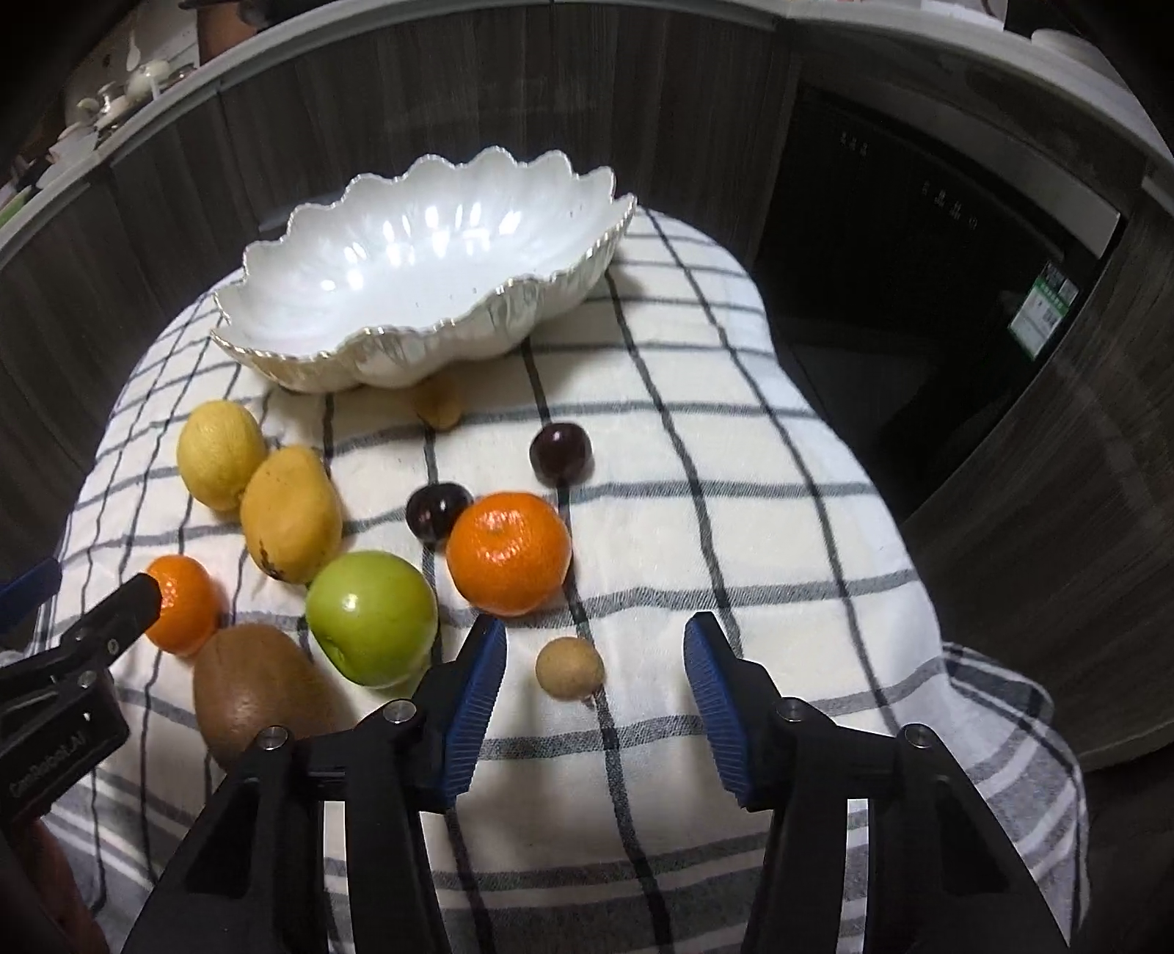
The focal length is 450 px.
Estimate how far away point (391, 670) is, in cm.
13.0
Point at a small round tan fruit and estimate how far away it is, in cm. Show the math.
Location: (569, 667)
Edge pixels: (535, 668), (604, 668)
Span in the image = 604 - 535 = 69 px
True span: about 2.4 cm
Depth = focal length * true span / span in the image = 450 * 2.4 / 69 = 15.7 cm
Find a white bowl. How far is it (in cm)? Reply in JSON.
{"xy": [442, 263], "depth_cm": 30.3}
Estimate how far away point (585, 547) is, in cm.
19.0
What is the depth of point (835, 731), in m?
0.066
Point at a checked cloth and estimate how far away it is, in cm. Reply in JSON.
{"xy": [596, 829], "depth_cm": 13.0}
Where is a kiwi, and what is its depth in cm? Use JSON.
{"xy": [254, 680], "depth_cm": 10.8}
